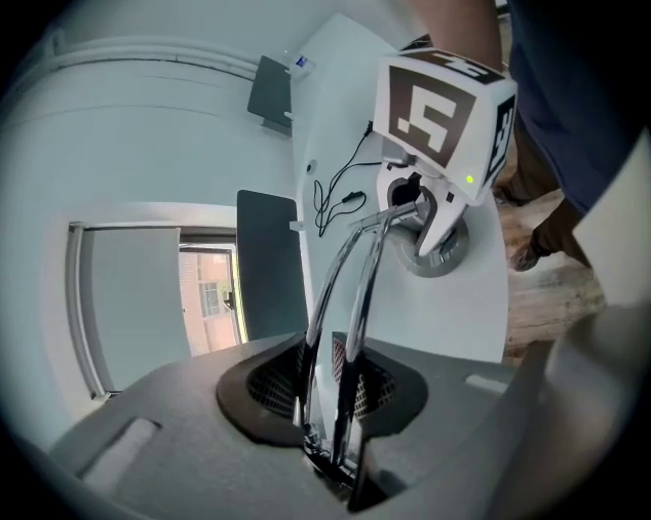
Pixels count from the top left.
Let me know whether the spot at (310, 136) is farther from the camera than 10 inches. Answer: Yes
How far does the spot at (292, 263) lie from the point of view of this shot? Answer: 22.3 inches
I want to know how far the spot at (369, 149) is from the camera. Answer: 14.6 inches
The spot at (245, 164) closer than 10 inches to the lens? Answer: No
How far back from the lens is the spot at (434, 212)? Answer: 5.2 inches
How far does the spot at (239, 314) lie from the point of view of this shot? Answer: 35.5 inches
